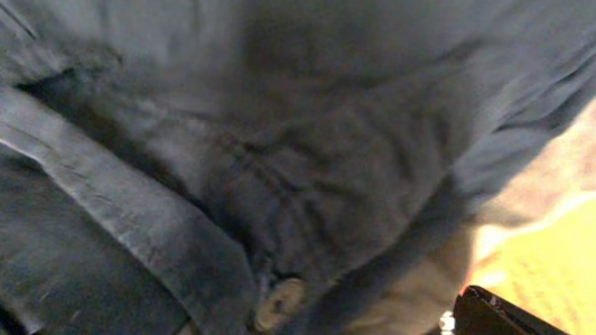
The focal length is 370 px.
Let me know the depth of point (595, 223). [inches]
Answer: 10.7
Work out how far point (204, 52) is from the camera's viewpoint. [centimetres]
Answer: 14.0
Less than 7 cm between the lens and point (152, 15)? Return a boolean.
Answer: false
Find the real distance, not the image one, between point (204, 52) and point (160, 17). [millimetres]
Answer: 19
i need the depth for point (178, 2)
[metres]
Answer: 0.135
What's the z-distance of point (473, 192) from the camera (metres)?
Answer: 0.175
